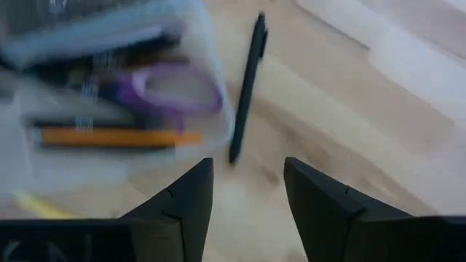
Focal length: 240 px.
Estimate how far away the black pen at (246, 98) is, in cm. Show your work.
Actual size ≈ 14.3 cm
Edges: (233, 162), (264, 15)
Apparent size = √((264 − 233)² + (162 − 15)²) = 150 px
Distance from the camera = focal length × actual size / apparent size = 240 × 14.3 / 150 = 22.9 cm
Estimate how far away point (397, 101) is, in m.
0.217
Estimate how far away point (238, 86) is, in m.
0.228
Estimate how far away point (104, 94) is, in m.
0.233
